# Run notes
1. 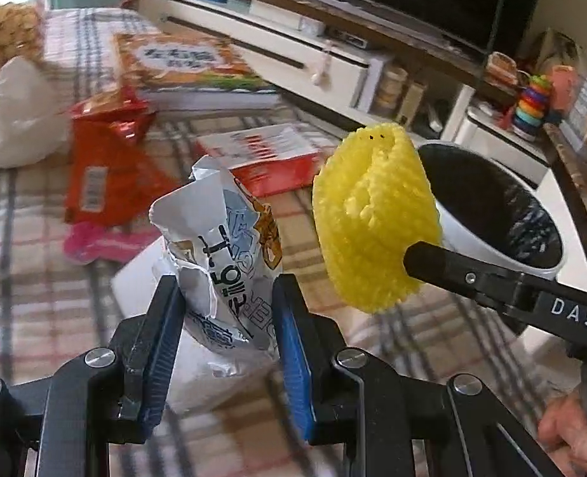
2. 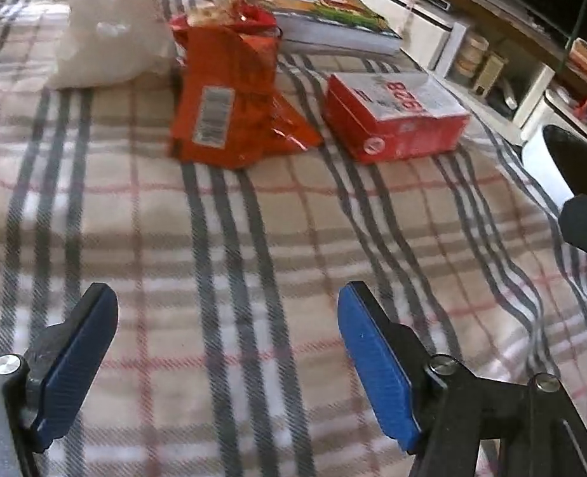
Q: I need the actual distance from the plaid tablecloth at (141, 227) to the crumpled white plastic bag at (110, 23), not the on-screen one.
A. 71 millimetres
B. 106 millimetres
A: B
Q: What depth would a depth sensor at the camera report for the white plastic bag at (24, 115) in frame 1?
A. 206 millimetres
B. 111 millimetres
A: A
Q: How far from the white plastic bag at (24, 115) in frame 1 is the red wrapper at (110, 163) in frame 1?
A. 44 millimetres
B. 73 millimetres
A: B
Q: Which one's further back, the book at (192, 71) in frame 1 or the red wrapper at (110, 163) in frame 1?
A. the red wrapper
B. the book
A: B
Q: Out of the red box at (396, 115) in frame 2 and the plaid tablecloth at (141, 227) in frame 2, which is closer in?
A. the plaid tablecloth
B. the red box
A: A
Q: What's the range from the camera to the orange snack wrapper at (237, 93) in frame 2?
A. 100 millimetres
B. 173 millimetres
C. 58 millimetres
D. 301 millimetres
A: B
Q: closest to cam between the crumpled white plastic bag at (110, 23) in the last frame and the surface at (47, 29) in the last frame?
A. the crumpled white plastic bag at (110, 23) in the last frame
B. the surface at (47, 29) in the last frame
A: A
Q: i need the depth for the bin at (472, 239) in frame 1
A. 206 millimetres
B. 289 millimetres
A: B
